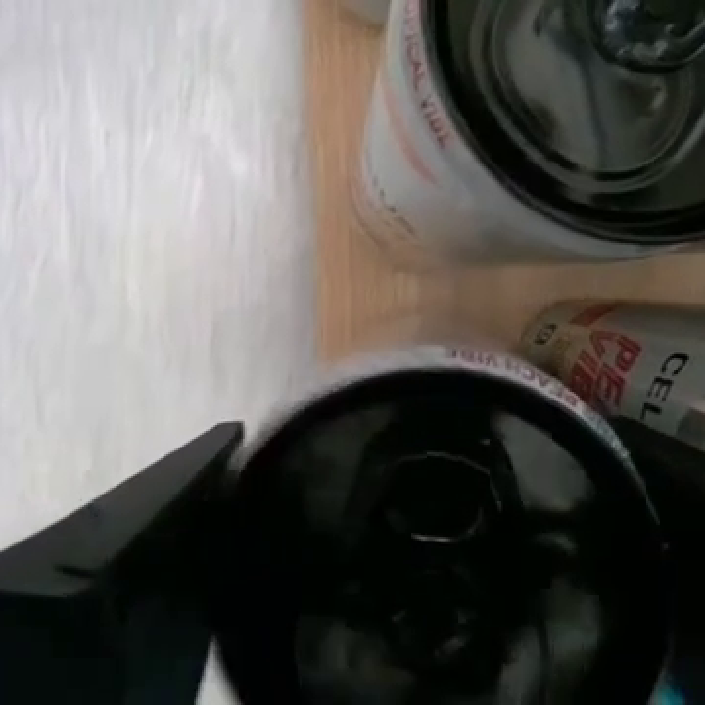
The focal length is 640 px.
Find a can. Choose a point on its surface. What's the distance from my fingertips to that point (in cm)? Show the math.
Where the fingertips would meet: at (424, 461), depth ≈ 10.9 cm
Can: at (435, 476), depth ≈ 7.6 cm
Forward = object depth − fingertip depth = 7.6 − 10.9 = -3.3 cm
Right of the fingertips ≈ -0.2 cm
Down from the fingertips ≈ -0.4 cm
Distance = √(forward² + right² + down²) = √((-3.3)² + (-0.2)² + (-0.4)²) = 3.3 cm
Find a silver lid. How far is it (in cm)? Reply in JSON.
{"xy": [635, 87], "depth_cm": 7.0}
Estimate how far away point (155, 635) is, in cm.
7.0
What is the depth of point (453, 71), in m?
0.070
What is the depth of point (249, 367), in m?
0.269
